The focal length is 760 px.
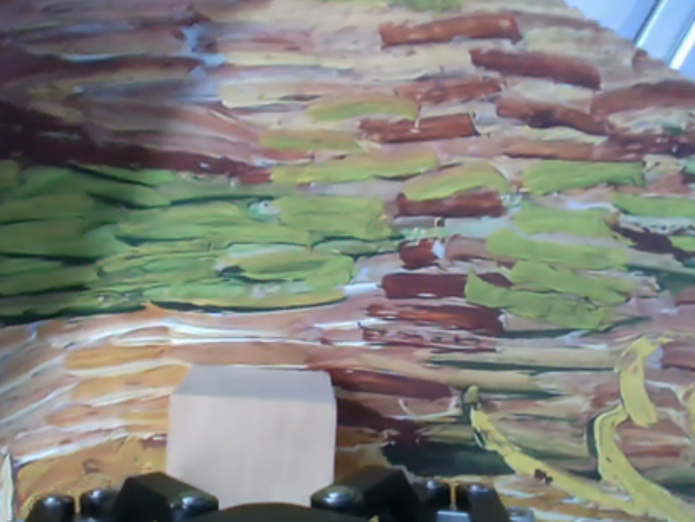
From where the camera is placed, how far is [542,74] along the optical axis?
1.073 ft

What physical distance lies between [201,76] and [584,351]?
19.8 cm

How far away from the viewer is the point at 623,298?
33.3cm

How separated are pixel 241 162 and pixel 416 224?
0.08 meters

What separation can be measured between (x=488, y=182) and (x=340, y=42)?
85 mm

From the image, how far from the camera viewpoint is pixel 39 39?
0.30 m

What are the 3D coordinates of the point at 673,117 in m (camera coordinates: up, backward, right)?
(0.060, -0.333, 0.135)

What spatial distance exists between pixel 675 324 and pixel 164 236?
218 millimetres

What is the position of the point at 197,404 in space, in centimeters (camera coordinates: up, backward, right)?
(-5.0, -26.2, -5.2)

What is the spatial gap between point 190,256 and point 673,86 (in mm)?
213

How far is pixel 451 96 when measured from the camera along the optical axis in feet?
1.06

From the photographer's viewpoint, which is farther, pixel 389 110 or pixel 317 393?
pixel 389 110

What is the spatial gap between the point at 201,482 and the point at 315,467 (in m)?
0.04

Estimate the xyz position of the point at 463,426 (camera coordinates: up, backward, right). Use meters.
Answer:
(-0.070, -0.327, 0.049)

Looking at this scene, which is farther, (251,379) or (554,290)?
(554,290)

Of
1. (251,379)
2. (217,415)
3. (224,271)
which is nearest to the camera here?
(217,415)

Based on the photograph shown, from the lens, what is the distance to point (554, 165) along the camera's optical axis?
1.078ft

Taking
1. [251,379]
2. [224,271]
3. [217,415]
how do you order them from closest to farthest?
[217,415] < [251,379] < [224,271]

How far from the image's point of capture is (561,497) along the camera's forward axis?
1.091 ft

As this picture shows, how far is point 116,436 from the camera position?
1.027ft

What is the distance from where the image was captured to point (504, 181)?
327mm

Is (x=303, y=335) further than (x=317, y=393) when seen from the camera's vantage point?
Yes

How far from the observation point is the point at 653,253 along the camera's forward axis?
33.4 centimetres
